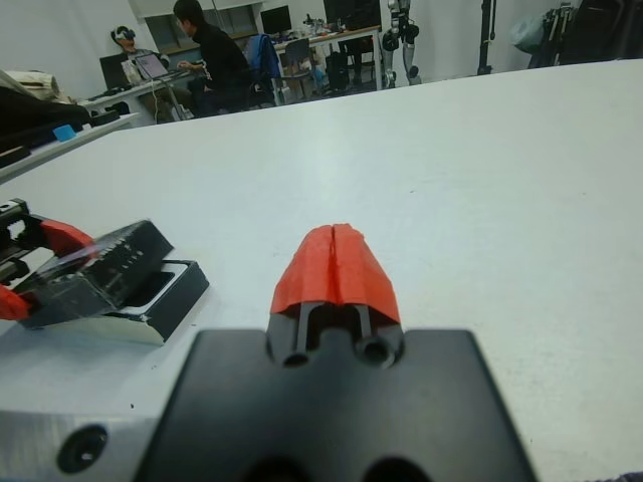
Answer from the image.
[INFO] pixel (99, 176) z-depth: 47.8 cm
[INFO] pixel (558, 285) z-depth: 15.2 cm
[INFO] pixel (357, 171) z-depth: 31.2 cm
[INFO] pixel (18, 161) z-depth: 69.3 cm
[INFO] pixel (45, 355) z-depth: 17.5 cm
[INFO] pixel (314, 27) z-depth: 277.1 cm
